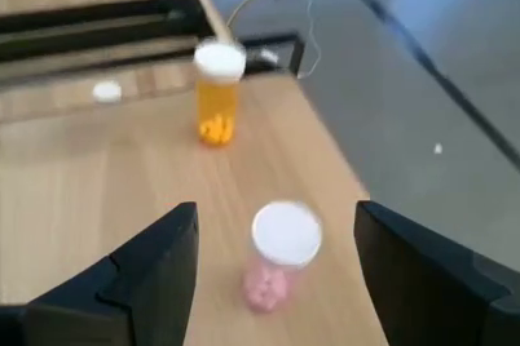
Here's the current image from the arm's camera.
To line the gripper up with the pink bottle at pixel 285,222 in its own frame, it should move 0.5 cm right and 2.7 cm down.
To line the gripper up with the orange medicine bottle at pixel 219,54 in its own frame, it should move 2.3 cm left and 2.4 cm up.
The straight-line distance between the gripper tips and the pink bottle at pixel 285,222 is 4.9 cm.
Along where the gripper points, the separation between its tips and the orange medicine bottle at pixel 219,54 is 12.1 cm.
